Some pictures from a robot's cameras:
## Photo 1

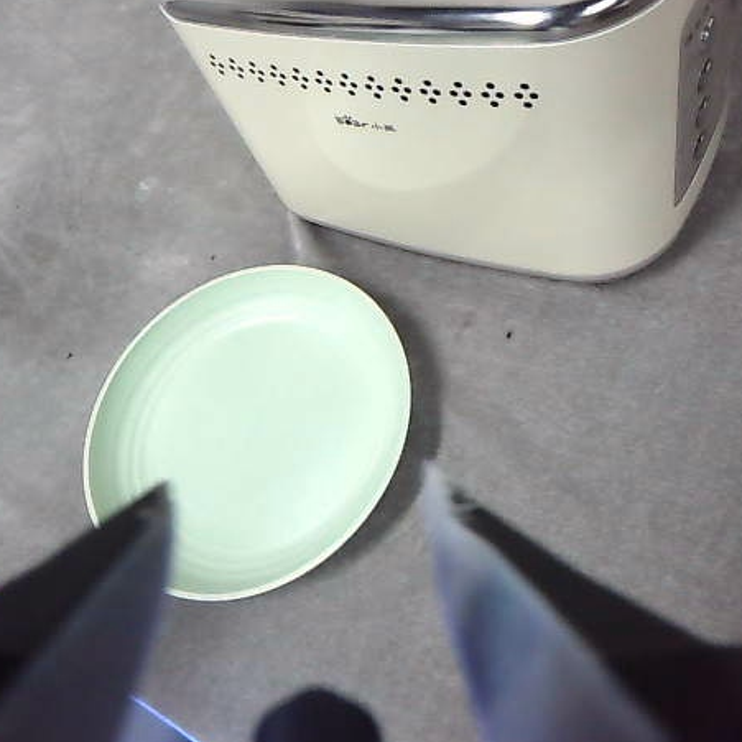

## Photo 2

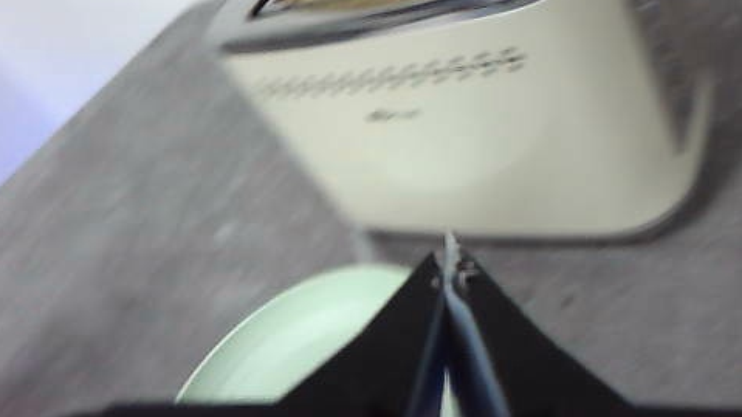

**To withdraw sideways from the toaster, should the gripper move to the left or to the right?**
left

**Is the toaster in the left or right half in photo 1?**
right

